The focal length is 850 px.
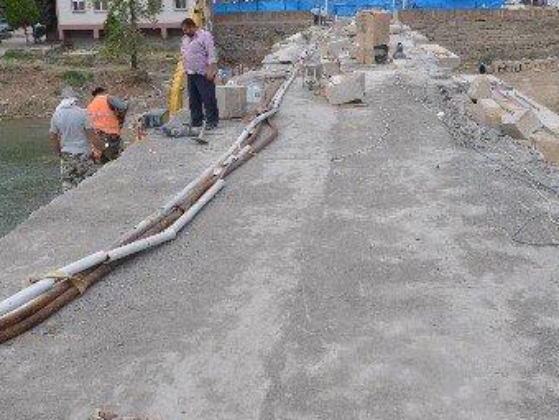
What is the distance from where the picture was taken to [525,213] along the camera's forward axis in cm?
754

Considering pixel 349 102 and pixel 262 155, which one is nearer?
pixel 262 155

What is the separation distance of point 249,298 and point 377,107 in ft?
27.9

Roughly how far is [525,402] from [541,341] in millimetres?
775

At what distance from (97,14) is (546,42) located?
2484 centimetres

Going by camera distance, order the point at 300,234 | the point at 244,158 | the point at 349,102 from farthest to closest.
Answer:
the point at 349,102 > the point at 244,158 > the point at 300,234

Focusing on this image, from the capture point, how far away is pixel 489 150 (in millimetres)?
10271

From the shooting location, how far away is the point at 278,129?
12.1 metres

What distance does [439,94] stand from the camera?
1486 centimetres

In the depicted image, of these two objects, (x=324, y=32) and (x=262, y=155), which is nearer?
(x=262, y=155)

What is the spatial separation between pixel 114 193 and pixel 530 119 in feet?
19.9

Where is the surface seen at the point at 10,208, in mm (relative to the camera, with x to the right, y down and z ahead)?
(-6342, -44, 20158)

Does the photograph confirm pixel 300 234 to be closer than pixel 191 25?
Yes

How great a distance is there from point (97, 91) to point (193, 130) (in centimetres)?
138

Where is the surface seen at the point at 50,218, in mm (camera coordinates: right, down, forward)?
(-2049, 72, 7633)

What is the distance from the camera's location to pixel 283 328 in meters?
5.27

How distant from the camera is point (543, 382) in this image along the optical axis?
4.54 m

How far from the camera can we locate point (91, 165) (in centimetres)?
1029

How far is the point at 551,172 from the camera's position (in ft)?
29.9

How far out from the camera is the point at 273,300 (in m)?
5.72

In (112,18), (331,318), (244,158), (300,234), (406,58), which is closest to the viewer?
(331,318)

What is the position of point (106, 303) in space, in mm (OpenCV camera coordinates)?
(-1160, 626, 5735)

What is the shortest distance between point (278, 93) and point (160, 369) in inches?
415
